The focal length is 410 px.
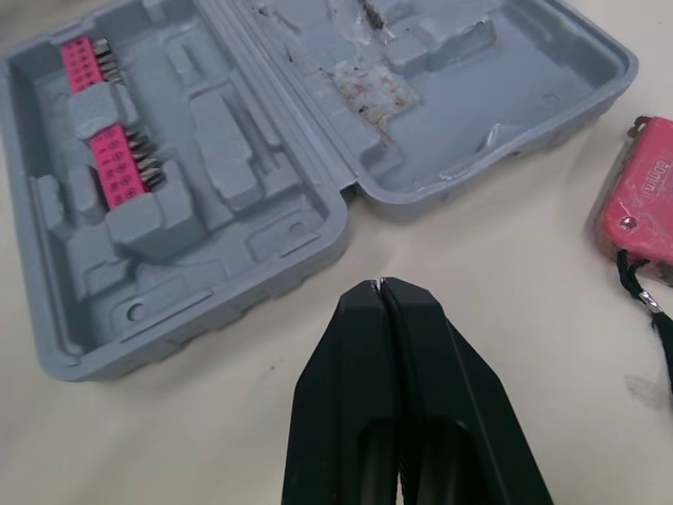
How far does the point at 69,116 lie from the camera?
21.1cm

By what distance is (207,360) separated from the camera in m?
0.15

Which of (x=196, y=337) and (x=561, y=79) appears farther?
(x=561, y=79)

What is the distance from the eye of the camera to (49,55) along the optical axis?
22.8 cm

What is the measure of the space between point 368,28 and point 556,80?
100 millimetres

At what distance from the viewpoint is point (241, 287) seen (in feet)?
0.46

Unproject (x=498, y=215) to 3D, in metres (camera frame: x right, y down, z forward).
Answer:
(0.065, -0.016, 0.167)

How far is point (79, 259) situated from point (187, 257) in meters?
0.05

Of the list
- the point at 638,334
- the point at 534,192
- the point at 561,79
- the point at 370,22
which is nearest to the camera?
the point at 638,334

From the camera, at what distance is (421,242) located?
0.541 feet

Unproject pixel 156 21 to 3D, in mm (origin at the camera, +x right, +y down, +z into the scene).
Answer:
(-105, -135, 238)

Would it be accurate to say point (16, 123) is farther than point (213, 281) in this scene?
Yes

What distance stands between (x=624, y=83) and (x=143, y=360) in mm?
208

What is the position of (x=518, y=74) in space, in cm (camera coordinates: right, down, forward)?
(8.7, -8.6, 19.7)

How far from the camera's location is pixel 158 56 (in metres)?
0.22

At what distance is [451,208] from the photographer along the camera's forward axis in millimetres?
170

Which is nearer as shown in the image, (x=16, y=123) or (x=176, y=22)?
(x=16, y=123)

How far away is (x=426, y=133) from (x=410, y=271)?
69 millimetres

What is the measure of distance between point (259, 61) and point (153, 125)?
0.06 metres

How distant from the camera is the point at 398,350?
7.1 centimetres

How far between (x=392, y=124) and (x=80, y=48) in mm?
178

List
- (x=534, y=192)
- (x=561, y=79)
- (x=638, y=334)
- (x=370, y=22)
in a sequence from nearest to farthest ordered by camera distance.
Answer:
(x=638, y=334) → (x=534, y=192) → (x=561, y=79) → (x=370, y=22)

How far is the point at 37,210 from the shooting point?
0.570 ft
